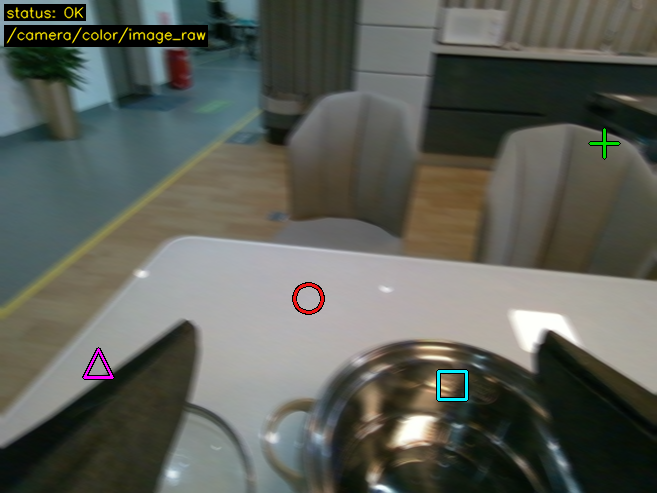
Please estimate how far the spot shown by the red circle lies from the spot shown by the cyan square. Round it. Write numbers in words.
fourteen inches
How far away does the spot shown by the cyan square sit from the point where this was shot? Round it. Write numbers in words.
fifteen inches
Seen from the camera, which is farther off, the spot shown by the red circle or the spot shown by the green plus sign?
the spot shown by the green plus sign
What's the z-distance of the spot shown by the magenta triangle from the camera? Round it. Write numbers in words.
twenty-two inches
